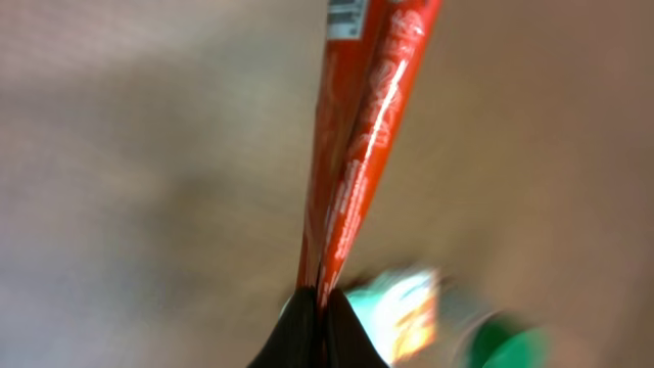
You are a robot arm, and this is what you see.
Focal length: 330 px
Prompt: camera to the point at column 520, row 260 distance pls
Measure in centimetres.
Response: 36.1

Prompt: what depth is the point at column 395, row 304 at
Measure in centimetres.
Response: 27.2

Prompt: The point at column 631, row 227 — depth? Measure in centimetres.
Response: 44.5

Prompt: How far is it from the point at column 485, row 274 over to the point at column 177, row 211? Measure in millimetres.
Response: 303

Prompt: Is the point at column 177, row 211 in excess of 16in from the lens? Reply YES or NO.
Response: NO

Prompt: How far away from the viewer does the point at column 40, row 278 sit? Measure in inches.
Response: 7.3

